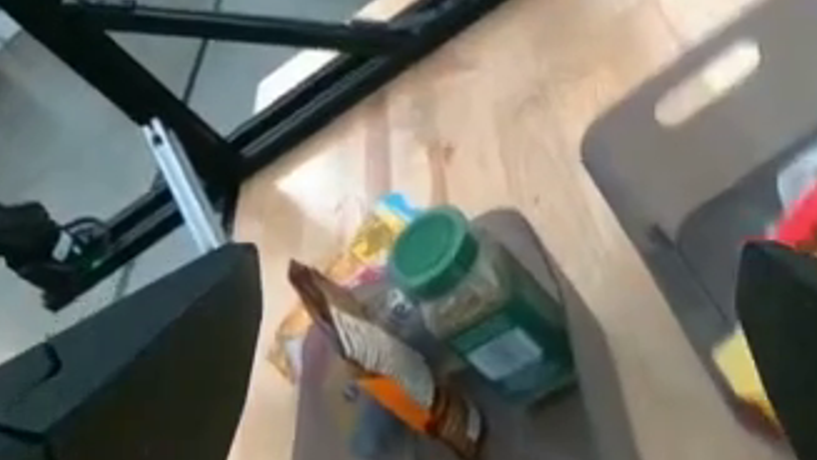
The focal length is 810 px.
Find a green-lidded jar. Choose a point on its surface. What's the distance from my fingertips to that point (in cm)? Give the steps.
Where the fingertips would meet: pixel (497, 272), depth ≈ 10.9 cm
Green-lidded jar: pixel (490, 308), depth ≈ 35.8 cm
Ahead = object depth - fingertip depth = 35.8 - 10.9 = 24.9 cm
Right of the fingertips ≈ 2.1 cm
Down from the fingertips ≈ 5.8 cm
Distance = sqrt(ahead^2 + right^2 + down^2) = sqrt(24.9^2 + 2.1^2 + 5.8^2) = 25.7 cm
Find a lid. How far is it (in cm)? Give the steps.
Location: (433, 246)
Edges: (400, 288), (465, 222)
Size in the image = sqrt((465 - 400)^2 + (288 - 222)^2) = 93 px
Actual size ≈ 4.0 cm
Distance = focal length * actual size / size in the image = 810 * 4.0 / 93 = 34.8 cm
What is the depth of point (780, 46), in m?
0.39
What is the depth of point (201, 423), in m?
0.09
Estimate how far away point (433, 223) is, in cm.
36.6
